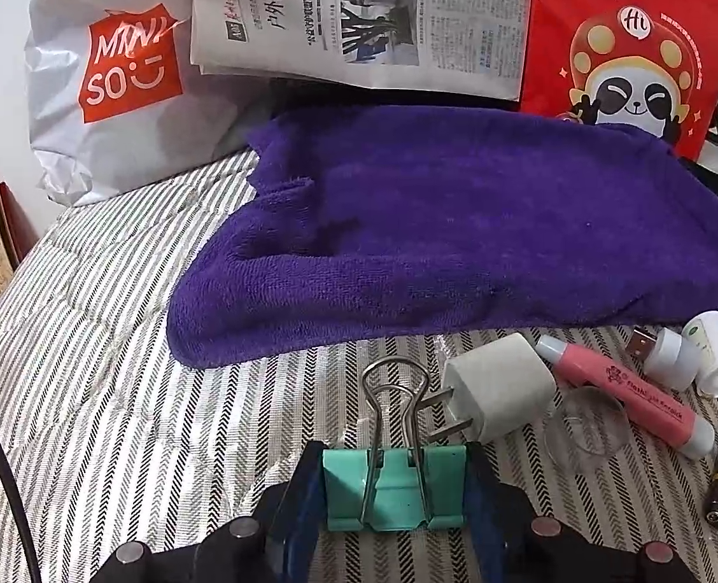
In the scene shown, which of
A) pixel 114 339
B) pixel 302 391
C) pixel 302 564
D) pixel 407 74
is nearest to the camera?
pixel 302 564

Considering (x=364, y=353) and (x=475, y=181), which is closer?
(x=364, y=353)

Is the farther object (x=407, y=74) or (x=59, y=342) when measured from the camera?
(x=407, y=74)

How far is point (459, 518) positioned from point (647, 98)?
1.285 ft

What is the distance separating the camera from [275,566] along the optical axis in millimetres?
63

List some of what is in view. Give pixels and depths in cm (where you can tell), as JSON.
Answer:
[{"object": "purple towel", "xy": [464, 231], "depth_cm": 20.6}, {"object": "pink tube", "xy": [623, 396], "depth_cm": 11.8}, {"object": "white charger plug", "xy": [496, 387], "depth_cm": 11.1}, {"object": "white Miniso bag", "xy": [114, 72]}, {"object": "mint-green binder clip", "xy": [394, 489], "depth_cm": 10.1}]

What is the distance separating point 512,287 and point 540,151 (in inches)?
8.37

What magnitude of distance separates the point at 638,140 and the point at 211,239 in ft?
1.17

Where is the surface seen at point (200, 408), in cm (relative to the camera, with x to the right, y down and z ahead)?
(-6.3, 4.3, 13.8)

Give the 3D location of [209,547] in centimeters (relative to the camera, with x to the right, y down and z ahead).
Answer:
(-3.2, 5.0, 6.3)

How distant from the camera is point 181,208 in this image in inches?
10.37

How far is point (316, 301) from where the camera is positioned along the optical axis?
5.41 inches

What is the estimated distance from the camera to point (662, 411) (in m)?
0.11

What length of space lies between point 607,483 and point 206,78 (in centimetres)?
33.9

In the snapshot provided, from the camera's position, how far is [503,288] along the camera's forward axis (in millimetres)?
137

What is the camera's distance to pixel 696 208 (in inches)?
8.80

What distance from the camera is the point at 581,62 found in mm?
262

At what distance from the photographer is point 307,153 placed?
0.25 metres
